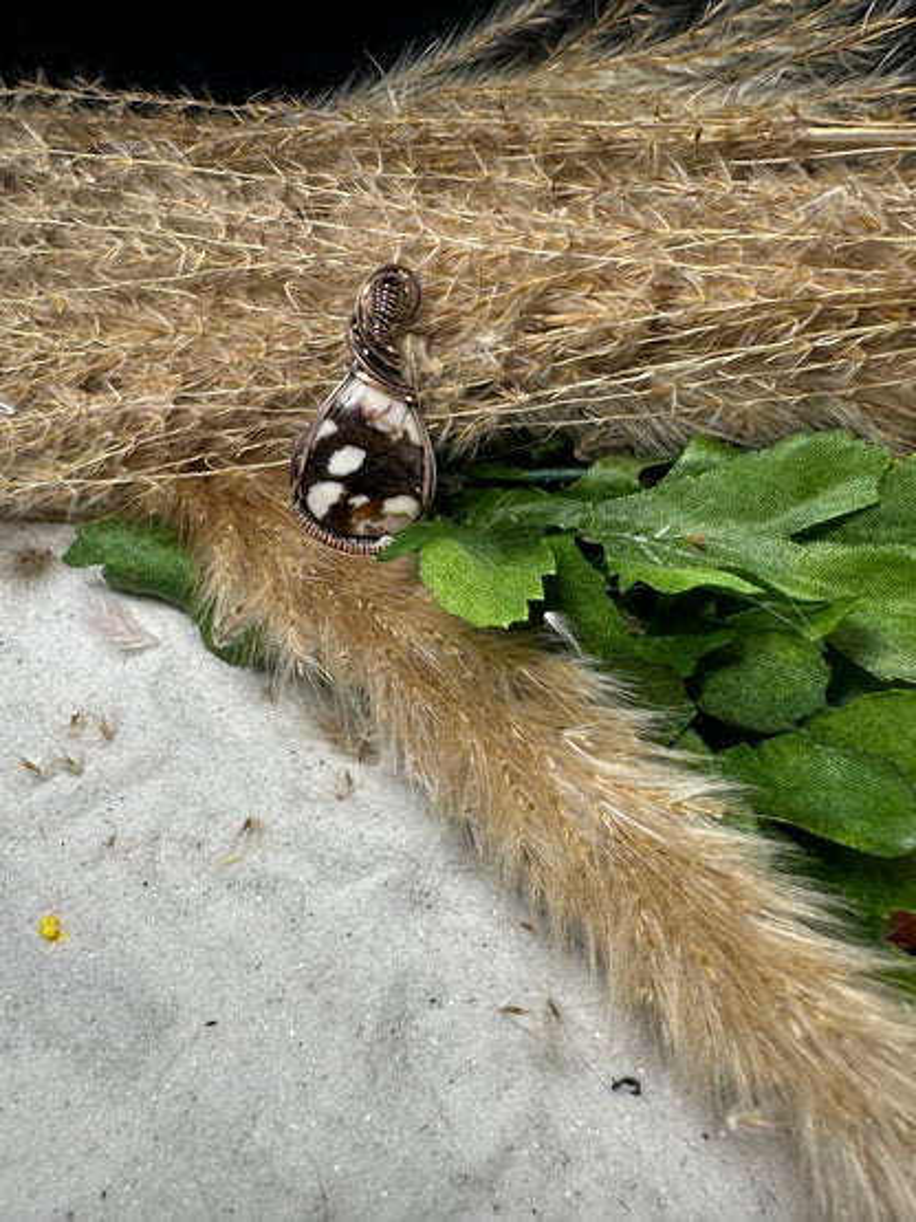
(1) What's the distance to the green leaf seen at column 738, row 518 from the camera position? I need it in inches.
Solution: The green leaf seen at column 738, row 518 lies at roughly 12 inches from the camera.
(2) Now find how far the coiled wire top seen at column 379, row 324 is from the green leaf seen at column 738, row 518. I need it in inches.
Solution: The straight-line distance between the green leaf seen at column 738, row 518 and the coiled wire top seen at column 379, row 324 is 3 inches.
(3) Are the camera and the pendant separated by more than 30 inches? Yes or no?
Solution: No.
